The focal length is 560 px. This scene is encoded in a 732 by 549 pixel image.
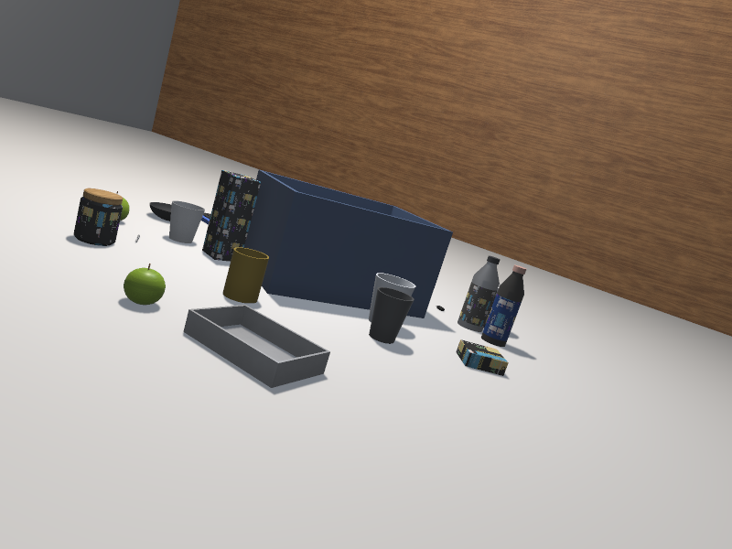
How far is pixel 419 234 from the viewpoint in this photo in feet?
4.156

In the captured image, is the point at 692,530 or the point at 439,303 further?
the point at 439,303

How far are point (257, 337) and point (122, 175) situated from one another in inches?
57.28

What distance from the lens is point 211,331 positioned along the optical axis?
803 millimetres

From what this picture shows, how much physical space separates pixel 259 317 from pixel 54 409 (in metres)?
0.382

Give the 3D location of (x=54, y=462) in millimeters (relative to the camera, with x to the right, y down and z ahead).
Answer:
(-270, 163, 482)

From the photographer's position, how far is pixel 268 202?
4.119ft

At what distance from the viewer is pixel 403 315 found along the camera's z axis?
1.064 m

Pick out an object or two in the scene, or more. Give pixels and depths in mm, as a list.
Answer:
- mug (245, 275): 1039 mm
- jar (98, 217): 1107 mm
- bottle (480, 296): 1356 mm
- cup (185, 221): 1337 mm

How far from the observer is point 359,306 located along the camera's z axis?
4.134 ft

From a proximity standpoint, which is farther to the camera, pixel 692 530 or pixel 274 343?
pixel 274 343

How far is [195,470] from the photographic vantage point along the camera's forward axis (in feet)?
1.734

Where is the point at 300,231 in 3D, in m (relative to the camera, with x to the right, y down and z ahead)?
(-0.135, -0.088, 1.145)

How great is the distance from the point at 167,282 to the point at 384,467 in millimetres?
597

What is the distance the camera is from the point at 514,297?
1.278 meters

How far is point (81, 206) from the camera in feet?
3.632

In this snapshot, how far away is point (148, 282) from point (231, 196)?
1.446 feet

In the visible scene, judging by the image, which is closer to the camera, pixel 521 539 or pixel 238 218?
pixel 521 539
